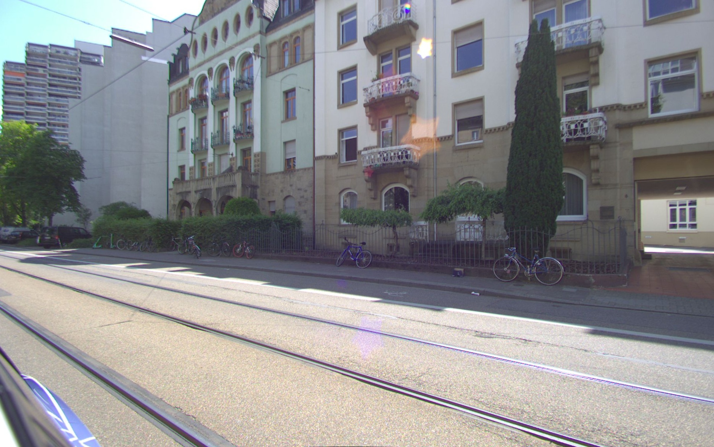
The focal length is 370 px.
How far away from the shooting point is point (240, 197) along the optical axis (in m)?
21.6

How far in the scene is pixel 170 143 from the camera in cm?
3589

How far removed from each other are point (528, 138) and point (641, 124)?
593 cm

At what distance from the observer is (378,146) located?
2031cm

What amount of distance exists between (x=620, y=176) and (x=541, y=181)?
5.51 meters

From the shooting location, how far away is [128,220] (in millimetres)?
27929

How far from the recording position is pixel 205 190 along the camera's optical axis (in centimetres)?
2783

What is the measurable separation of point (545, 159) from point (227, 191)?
21.1m

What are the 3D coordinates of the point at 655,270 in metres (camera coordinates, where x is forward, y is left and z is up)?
(12.15, -9.95, -1.54)

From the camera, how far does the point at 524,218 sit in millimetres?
10608

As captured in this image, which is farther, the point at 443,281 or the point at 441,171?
the point at 441,171

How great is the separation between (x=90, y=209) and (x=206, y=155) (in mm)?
35854

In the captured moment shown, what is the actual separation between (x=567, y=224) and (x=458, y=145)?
6068 mm

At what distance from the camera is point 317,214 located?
23196mm

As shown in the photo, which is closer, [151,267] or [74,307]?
[74,307]

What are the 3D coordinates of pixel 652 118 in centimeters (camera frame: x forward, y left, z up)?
(1330, -1080, 361)

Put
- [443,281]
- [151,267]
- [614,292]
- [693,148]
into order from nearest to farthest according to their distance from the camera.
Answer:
[614,292] < [443,281] < [693,148] < [151,267]

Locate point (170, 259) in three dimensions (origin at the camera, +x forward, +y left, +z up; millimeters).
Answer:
(18792, 9167, -1849)

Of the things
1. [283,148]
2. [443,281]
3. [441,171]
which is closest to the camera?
[443,281]

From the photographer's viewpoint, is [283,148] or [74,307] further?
[283,148]

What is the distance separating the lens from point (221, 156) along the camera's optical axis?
30113 millimetres

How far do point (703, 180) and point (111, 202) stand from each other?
173 feet

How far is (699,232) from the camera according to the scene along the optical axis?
29039 mm
